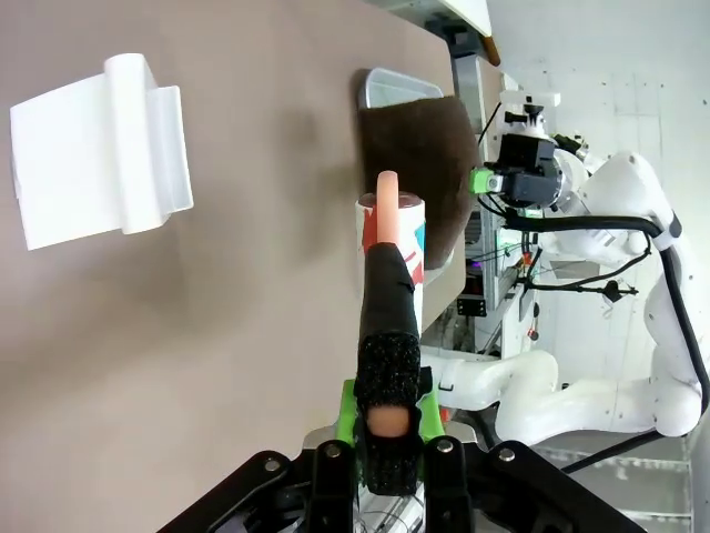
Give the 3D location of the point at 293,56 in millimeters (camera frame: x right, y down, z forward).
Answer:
(-73, -253, 422)

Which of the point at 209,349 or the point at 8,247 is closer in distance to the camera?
the point at 8,247

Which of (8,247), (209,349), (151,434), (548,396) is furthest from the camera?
(548,396)

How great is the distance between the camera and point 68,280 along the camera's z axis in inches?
9.58

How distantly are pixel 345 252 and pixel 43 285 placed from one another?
37.8 cm

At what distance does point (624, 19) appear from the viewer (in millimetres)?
2336

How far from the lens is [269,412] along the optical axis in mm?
433

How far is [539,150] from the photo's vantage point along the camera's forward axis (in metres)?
0.431

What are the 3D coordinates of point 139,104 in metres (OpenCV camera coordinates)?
(-0.125, -0.097, 0.196)

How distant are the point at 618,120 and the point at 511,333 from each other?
2.223 meters

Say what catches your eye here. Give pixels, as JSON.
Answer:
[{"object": "roller", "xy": [391, 228]}]

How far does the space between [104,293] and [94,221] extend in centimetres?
7.7

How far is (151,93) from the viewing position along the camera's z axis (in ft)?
0.687

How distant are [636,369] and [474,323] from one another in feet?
7.600

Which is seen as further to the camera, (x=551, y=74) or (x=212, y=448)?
(x=551, y=74)

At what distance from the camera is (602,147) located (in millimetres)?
2895

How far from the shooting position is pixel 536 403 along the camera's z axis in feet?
2.378

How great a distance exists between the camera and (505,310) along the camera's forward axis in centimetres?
198.3
